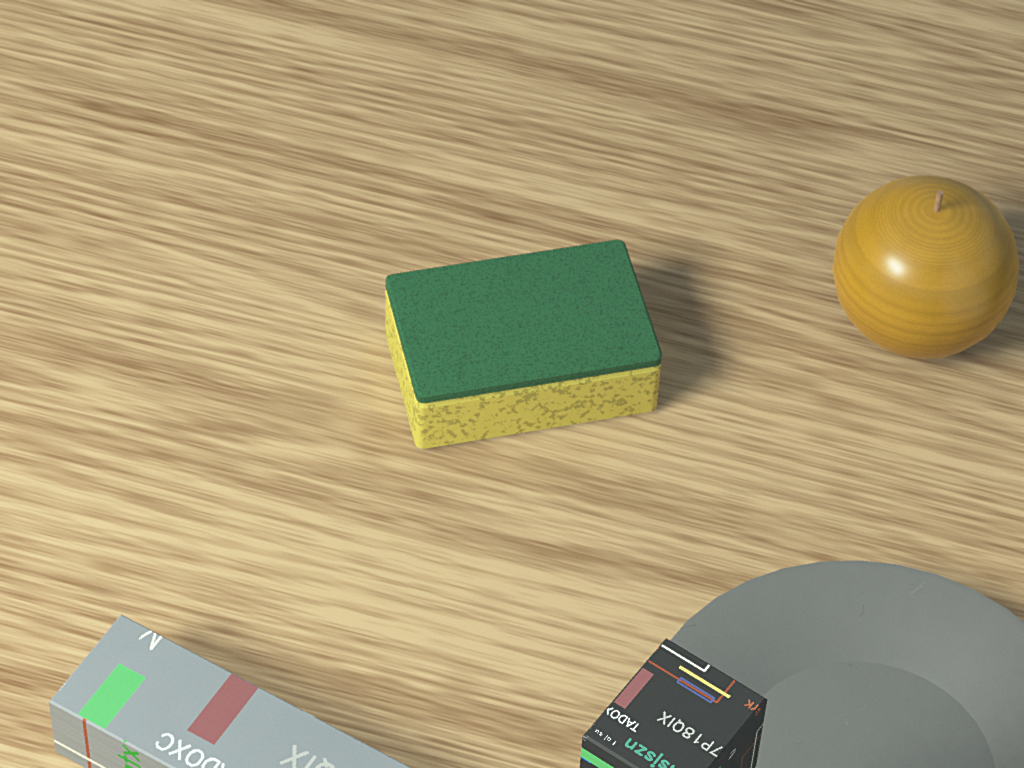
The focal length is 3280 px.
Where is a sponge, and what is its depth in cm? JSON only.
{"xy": [521, 343], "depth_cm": 129.4}
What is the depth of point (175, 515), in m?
1.281
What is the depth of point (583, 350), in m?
1.293
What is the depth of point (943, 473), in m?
1.306
